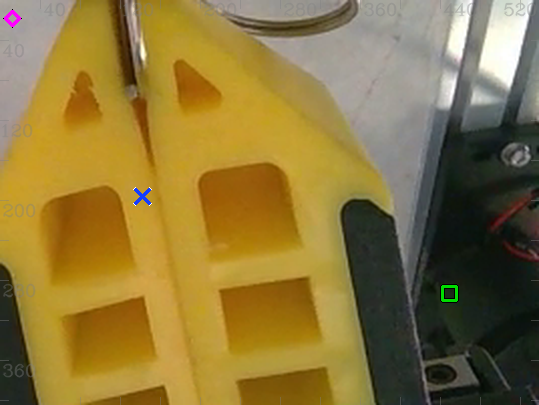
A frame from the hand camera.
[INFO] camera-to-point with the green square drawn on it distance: 46.5 centimetres
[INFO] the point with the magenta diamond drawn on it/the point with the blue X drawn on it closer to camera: The point with the blue X drawn on it
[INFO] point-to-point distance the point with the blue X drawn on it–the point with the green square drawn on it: 39.7 centimetres
